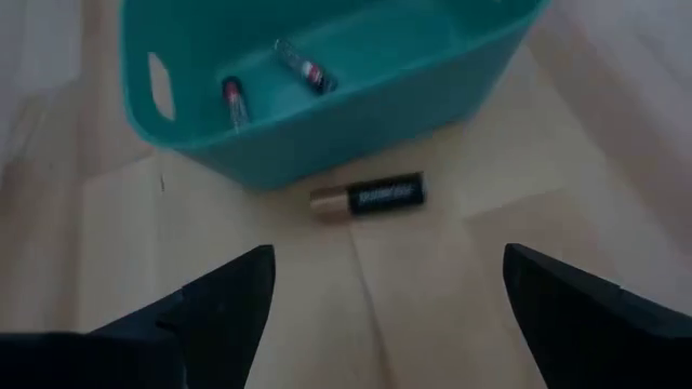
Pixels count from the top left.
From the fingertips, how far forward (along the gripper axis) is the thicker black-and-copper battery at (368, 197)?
4.5 centimeters along the approach axis.

